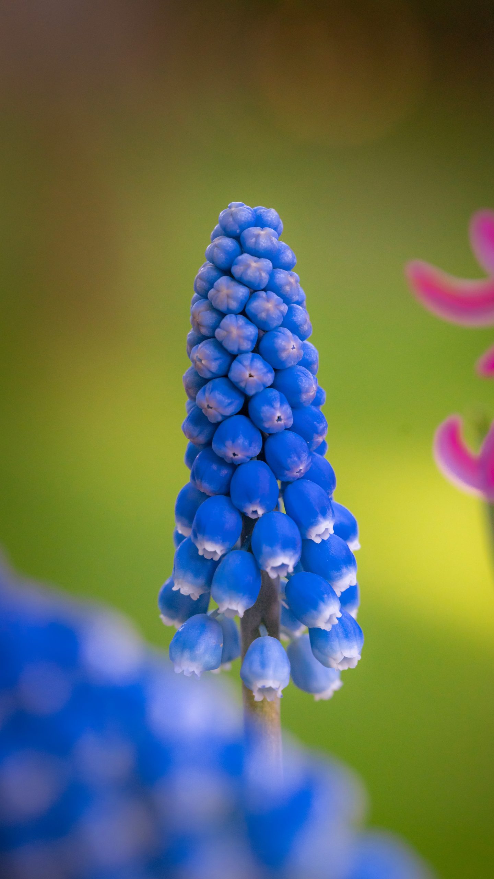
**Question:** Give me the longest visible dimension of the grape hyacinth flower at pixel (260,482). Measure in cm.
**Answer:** 4.9 cm

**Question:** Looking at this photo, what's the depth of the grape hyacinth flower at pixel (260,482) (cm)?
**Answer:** 6.6 cm

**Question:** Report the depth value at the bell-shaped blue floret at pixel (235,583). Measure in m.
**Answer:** 0.065 m

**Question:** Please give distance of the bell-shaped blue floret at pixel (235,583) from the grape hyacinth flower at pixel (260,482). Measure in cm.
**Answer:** 0.9 cm

